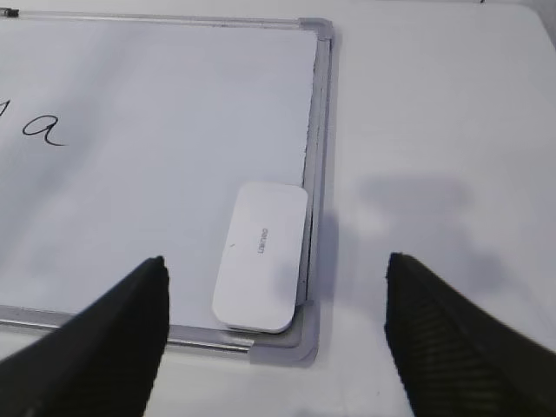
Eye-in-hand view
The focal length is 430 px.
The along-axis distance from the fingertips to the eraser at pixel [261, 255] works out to 18.2 centimeters.
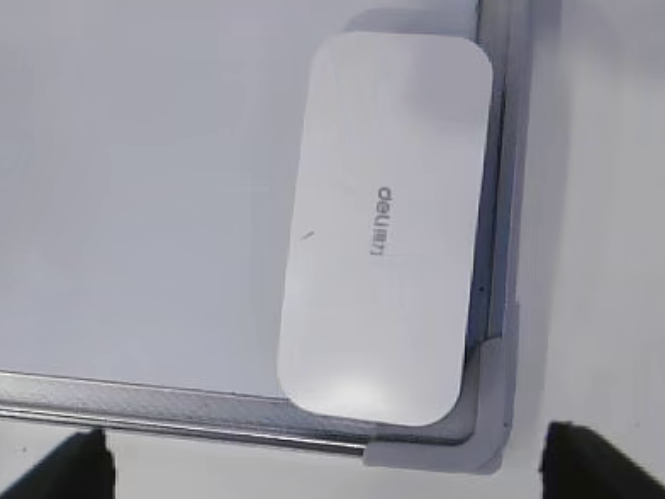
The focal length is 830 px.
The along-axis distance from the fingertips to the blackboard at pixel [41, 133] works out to 23.2 centimeters.
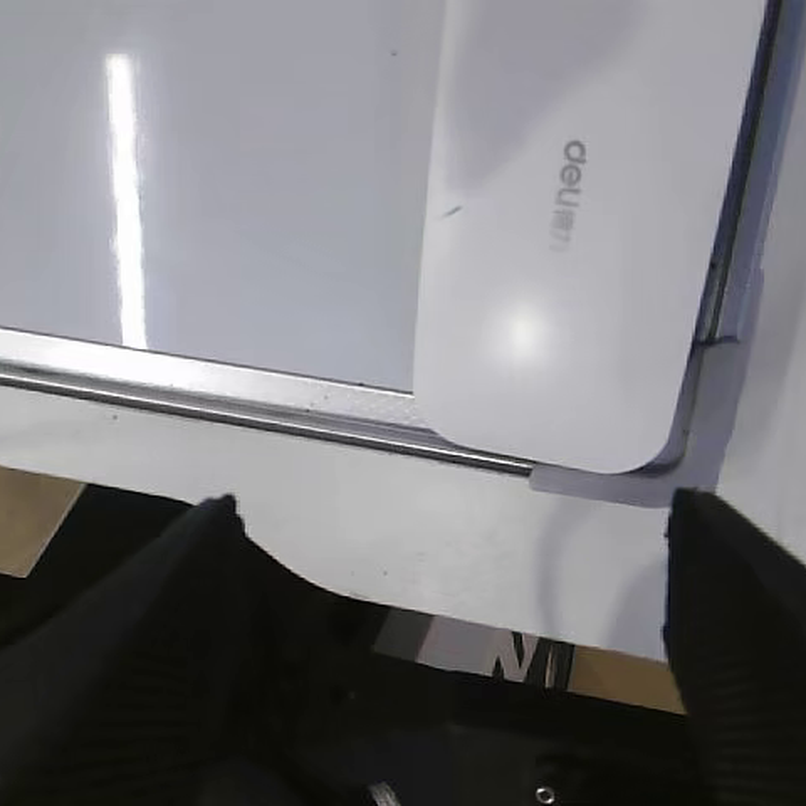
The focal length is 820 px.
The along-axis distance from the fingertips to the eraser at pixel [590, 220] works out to 6.9 centimeters.
